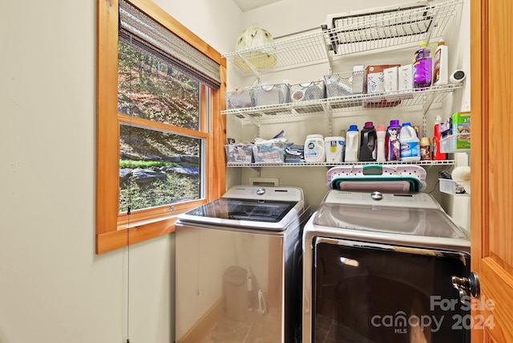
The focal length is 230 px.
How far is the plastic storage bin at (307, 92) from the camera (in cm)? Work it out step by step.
Opposite edges: (289, 93), (325, 89)
Actual size ≈ 26.6 cm
Size in pixels = √((325 - 289)² + (93 - 89)²) = 36 px
Depth = focal length × actual size / size in pixels = 230 × 26.6 / 36 = 169.9 cm
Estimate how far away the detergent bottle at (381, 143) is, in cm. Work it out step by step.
Opposite edges: (381, 124), (381, 161)
Actual size ≈ 25.5 cm
Size in pixels = 161 - 124 = 37 px
Depth = focal length × actual size / size in pixels = 230 × 25.5 / 37 = 158.5 cm
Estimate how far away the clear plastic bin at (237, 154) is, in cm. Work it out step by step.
Opposite edges: (225, 153), (252, 153)
Actual size ≈ 22.8 cm
Size in pixels = 252 - 225 = 27 px
Depth = focal length × actual size / size in pixels = 230 × 22.8 / 27 = 194.2 cm
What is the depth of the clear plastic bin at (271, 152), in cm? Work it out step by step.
Opposite edges: (253, 152), (284, 152)
Actual size ≈ 24.7 cm
Size in pixels = 284 - 253 = 31 px
Depth = focal length × actual size / size in pixels = 230 × 24.7 / 31 = 183.3 cm
